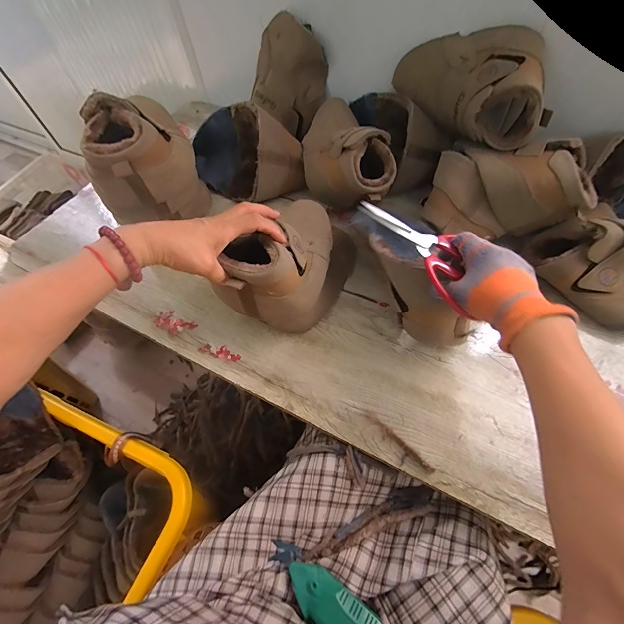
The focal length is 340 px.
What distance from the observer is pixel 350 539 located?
1.383 ft

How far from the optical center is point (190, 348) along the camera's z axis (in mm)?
530

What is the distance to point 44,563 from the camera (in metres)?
0.698

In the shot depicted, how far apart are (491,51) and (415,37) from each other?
0.702 ft

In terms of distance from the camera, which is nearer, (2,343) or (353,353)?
(2,343)

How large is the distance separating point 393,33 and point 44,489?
111.1 cm

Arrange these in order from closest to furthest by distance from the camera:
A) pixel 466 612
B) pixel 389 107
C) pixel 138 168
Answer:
pixel 466 612 < pixel 138 168 < pixel 389 107

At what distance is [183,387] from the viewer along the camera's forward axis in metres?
1.065

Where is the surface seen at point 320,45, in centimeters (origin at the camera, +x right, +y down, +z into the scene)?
(1.7, -51.7, 65.5)

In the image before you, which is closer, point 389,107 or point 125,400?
point 389,107

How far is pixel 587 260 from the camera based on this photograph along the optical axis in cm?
48.4

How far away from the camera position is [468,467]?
0.417 metres

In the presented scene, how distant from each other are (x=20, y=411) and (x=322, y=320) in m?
0.562

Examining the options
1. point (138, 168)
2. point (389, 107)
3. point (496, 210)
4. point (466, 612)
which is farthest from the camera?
point (389, 107)

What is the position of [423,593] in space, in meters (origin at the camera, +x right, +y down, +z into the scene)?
(0.130, 0.330, 0.395)

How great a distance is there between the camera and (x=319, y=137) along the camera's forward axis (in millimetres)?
679

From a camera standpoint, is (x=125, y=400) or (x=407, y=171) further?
(x=125, y=400)

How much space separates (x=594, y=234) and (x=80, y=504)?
1062 mm

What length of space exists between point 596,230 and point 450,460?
1.244ft

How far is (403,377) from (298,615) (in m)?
0.301

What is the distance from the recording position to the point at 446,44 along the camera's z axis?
0.558 m

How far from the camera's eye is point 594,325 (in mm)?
502

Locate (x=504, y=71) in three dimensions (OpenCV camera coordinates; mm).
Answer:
(270, -339, 475)
